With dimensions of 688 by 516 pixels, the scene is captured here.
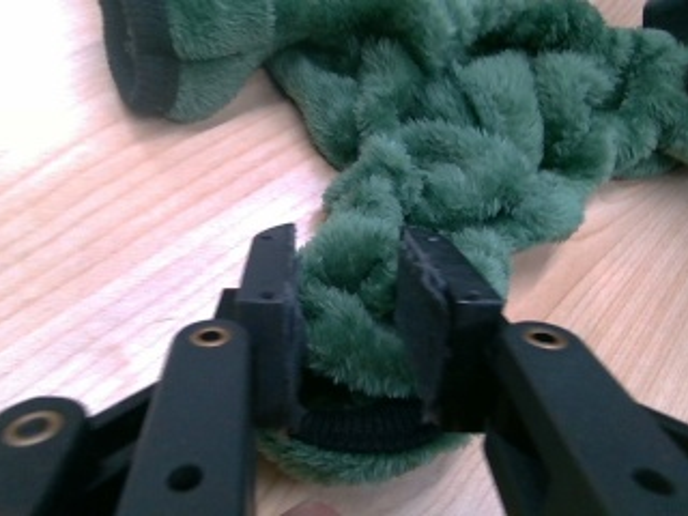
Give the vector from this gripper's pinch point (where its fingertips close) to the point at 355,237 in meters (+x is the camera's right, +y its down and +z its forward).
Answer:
(0.003, -0.012, -0.012)

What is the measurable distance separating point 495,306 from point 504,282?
0.041 metres

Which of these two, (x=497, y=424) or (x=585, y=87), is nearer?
(x=497, y=424)

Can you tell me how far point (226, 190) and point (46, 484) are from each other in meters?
0.099

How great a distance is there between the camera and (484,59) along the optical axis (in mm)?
165

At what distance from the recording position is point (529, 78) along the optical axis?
163 mm

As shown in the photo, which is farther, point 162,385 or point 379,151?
point 379,151

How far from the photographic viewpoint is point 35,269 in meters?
0.105

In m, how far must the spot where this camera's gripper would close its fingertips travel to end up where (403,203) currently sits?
0.028

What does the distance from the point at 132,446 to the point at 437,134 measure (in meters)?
0.118

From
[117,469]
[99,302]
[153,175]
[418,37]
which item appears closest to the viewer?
[117,469]

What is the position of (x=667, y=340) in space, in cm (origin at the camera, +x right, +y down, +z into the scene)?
(10.4, 2.7, 16.0)

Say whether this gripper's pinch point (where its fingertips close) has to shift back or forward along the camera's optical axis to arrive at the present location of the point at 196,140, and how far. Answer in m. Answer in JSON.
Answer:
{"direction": "forward", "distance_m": 0.026}

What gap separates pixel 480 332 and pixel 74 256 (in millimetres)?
95

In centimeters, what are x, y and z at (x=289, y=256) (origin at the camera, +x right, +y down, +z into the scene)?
(-1.1, 0.0, 8.8)

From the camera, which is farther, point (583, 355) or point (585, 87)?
point (585, 87)

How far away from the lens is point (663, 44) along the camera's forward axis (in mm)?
185

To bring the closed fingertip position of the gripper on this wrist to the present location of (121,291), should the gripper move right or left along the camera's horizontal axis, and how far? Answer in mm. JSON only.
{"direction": "left", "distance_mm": 53}

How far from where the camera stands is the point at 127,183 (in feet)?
0.409

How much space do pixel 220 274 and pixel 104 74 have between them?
7.9cm

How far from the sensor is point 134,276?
112mm

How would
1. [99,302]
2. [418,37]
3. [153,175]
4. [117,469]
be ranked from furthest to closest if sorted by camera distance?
[418,37]
[153,175]
[99,302]
[117,469]

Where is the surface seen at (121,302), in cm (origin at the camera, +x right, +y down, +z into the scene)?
(-5.4, 1.1, 10.8)

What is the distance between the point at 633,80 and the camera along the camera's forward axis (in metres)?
0.186

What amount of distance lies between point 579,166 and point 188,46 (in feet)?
0.432

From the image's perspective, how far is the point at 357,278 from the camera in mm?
102

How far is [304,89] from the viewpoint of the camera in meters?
0.154
